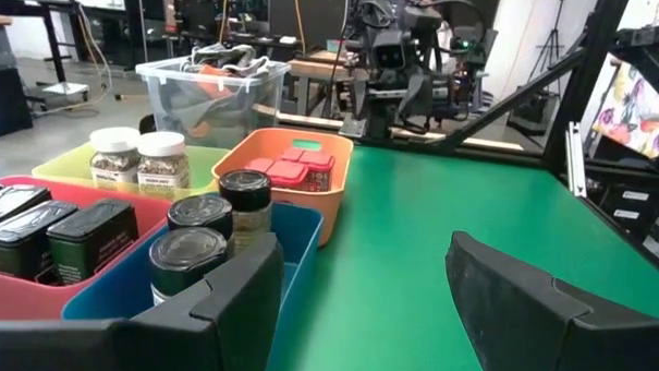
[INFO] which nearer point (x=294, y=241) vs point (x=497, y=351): point (x=497, y=351)
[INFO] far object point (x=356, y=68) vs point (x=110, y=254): point (x=356, y=68)
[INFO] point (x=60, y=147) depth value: 3011 millimetres
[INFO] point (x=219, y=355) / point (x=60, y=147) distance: 3752 millimetres
